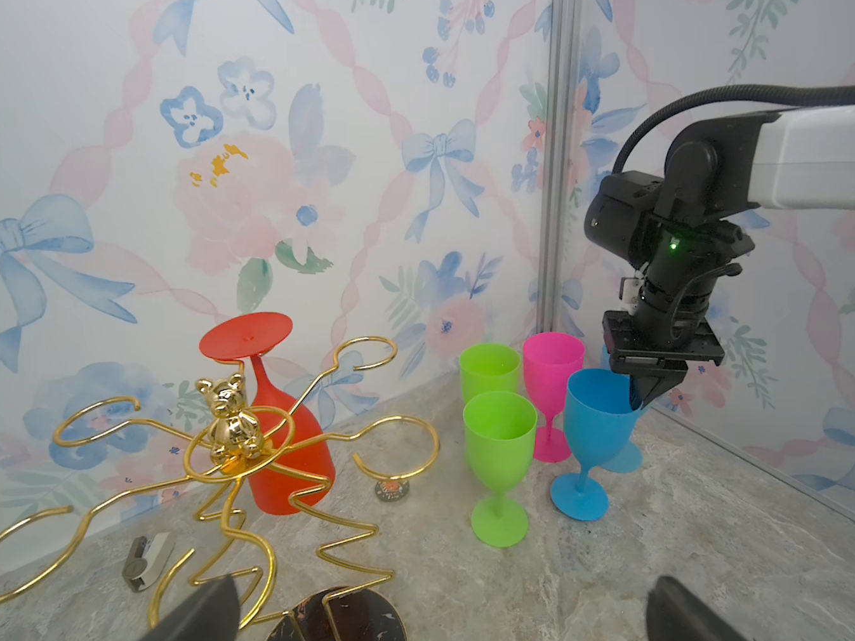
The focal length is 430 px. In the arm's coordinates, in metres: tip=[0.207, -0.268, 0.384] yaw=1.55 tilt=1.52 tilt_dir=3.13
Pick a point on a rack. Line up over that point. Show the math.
Rack: at (230, 427)
Going straight down, the gripper lands: below the picture
Error right in the picture ≈ -0.131 m
Error up in the picture ≈ 0.154 m
Picture right, in the arm's axes = (cos(yaw), sin(yaw)) = (cos(1.55), sin(1.55)) = (0.021, 1.000)
Picture up, in the arm's axes = (-sin(yaw), cos(yaw)) = (-1.000, 0.021)
Move = error right × picture right + error up × picture up = -0.131 × (0.021, 1.000) + 0.154 × (-1.000, 0.021) = (-0.157, -0.128) m
Goal = tip + move = (0.207, -0.268) + (-0.157, -0.128) = (0.050, -0.396) m
Distance to move = √((-0.157)² + (-0.128)²) = 0.203 m
Lined up already (within 0.02 m)? 0.203 ≥ 0.02, so no
